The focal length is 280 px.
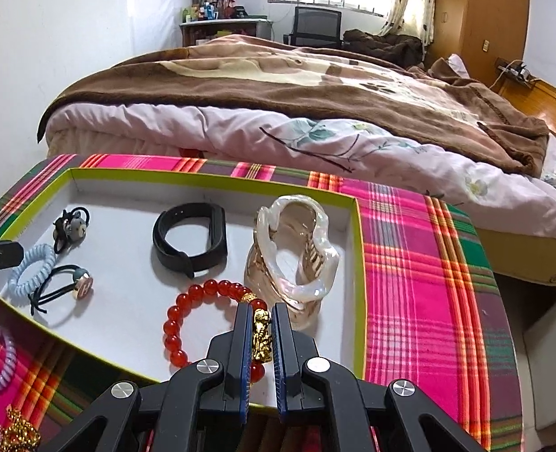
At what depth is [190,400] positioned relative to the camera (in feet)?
0.192

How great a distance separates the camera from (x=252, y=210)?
21.8cm

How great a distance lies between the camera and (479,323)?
0.162m

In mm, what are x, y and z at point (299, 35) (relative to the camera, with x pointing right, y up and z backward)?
(230, 1757, -2106)

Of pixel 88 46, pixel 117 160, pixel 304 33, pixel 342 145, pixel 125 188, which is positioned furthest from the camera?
pixel 304 33

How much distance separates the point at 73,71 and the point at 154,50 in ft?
2.781

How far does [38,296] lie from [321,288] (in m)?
0.202

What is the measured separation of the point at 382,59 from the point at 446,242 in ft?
7.078

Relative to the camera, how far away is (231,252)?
0.196 m

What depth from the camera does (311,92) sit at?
685 millimetres

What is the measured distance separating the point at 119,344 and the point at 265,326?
0.094 m

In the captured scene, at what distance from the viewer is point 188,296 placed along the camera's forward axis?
15.8 centimetres

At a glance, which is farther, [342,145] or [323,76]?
[323,76]

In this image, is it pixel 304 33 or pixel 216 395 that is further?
pixel 304 33

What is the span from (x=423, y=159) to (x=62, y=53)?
5.658 ft

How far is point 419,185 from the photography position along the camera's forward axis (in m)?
0.484

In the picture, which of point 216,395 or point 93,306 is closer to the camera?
point 216,395

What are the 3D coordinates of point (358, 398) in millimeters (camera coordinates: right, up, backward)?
(22, -45, -60)

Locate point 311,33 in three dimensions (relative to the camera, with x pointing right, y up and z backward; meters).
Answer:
(0.339, 1.761, -2.074)

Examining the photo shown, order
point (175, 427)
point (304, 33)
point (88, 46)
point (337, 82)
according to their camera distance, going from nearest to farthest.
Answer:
point (175, 427) → point (337, 82) → point (88, 46) → point (304, 33)

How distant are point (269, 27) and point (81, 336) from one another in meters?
2.754

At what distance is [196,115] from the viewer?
551mm

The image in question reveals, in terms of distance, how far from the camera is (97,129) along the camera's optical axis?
0.557 meters
